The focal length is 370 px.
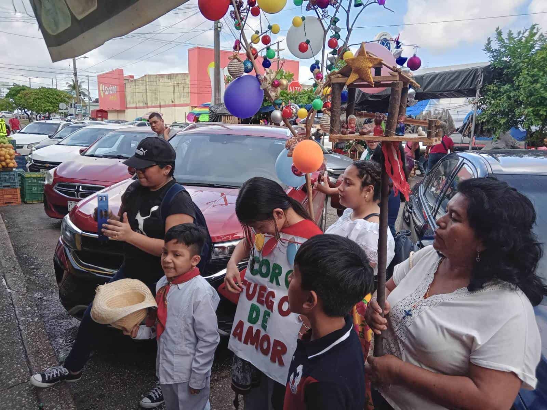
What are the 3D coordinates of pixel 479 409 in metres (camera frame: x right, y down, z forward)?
(0.67, 0.66, 1.20)

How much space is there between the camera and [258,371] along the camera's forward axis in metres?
1.96

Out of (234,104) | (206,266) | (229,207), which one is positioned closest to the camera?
(234,104)

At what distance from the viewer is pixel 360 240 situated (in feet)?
6.99

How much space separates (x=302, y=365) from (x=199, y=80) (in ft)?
121

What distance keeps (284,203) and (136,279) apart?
1161 millimetres

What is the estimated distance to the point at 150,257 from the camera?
243cm

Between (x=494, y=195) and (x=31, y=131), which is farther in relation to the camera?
(x=31, y=131)

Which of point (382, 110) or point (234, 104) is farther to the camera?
point (382, 110)

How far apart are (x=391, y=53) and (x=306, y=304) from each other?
1.52m

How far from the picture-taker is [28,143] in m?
15.0

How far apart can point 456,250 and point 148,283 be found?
75.1 inches

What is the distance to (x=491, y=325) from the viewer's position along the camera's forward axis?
47.9 inches

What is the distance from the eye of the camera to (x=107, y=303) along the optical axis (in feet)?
7.16

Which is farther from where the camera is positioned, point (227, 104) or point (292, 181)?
point (292, 181)

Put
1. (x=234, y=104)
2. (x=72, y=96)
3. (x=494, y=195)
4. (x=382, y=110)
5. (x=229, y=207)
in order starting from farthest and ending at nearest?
1. (x=72, y=96)
2. (x=382, y=110)
3. (x=229, y=207)
4. (x=234, y=104)
5. (x=494, y=195)

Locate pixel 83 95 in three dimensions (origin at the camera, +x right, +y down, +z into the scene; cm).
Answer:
(-3294, -1897, 6425)

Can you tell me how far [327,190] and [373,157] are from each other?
101 centimetres

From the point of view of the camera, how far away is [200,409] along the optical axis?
2225 millimetres

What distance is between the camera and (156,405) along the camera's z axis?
2582mm

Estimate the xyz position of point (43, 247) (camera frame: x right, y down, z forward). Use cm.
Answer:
(-349, 64, 564)

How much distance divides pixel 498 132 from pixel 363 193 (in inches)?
355

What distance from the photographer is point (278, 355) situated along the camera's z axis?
5.81 feet
